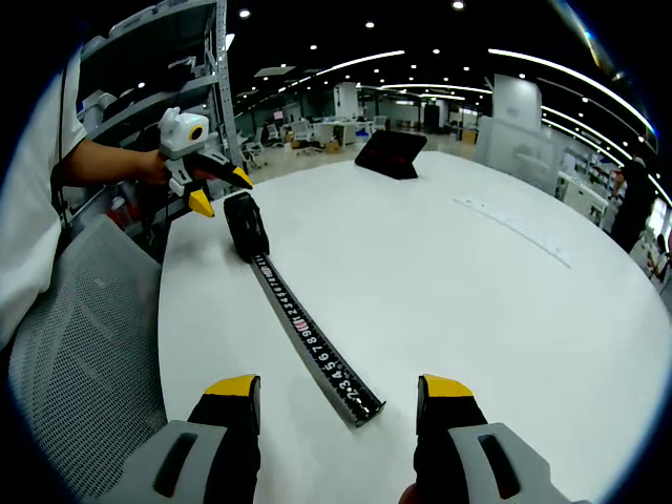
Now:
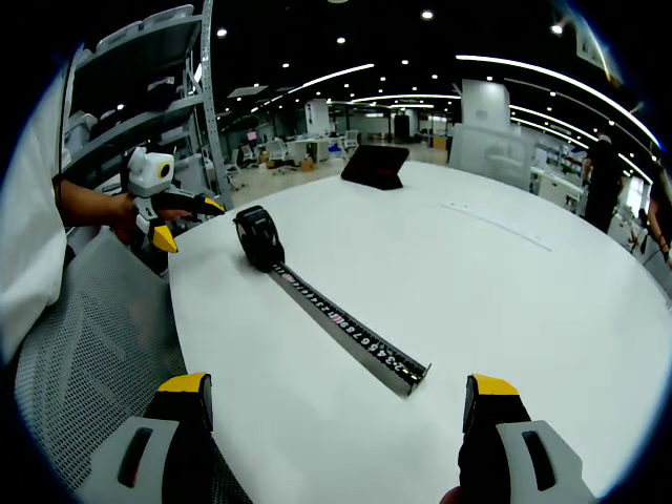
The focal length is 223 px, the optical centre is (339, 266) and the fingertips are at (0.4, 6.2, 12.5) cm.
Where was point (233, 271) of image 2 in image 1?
[219, 258]
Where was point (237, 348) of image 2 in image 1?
[202, 342]
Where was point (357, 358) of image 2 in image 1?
[312, 374]
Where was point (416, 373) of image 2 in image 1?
[370, 406]
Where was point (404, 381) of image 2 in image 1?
[352, 413]
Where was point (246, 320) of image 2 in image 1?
[216, 314]
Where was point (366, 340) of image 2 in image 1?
[325, 356]
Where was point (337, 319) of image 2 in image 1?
[301, 326]
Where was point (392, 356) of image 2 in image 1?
[348, 380]
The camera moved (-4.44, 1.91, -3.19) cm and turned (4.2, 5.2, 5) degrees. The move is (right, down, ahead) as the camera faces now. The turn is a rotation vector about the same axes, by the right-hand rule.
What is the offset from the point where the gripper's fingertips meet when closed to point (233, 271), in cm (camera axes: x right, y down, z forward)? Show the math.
Match in image 1: (219, 258)
Lens distortion: too large to triangulate
Estimated depth ≈ 31.9 cm
Right of the camera ≈ -16.4 cm
Down from the camera ≈ 0.8 cm
Offset = (right, down, depth) - fingertips = (-16.4, 0.8, 31.9) - (0.4, 6.2, 12.5) = (-16.8, -5.4, 19.4) cm
Between the fingers? no
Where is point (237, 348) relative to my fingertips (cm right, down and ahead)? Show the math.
Match in image 1: (202, 342)
Lens distortion: too large to triangulate
Estimated depth ≈ 20.2 cm
Right of the camera ≈ -10.4 cm
Down from the camera ≈ 8.4 cm
Offset = (right, down, depth) - fingertips = (-10.4, 8.4, 20.2) - (0.4, 6.2, 12.5) = (-10.8, 2.2, 7.7) cm
Between the fingers? no
